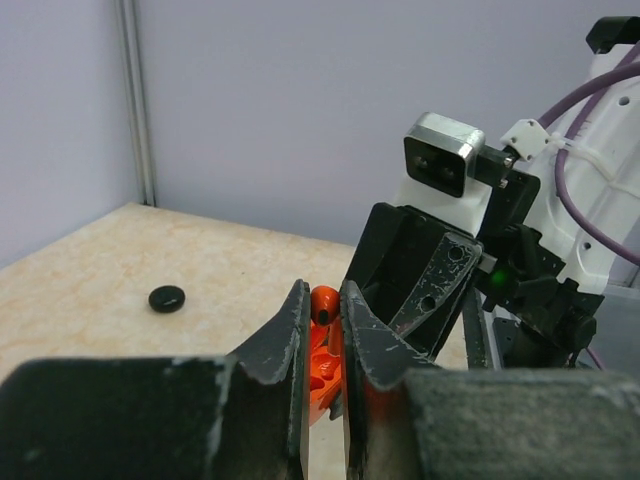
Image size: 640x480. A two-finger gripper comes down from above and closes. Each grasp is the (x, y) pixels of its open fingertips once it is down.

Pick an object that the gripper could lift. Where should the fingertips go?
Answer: [[142, 306], [192, 299]]

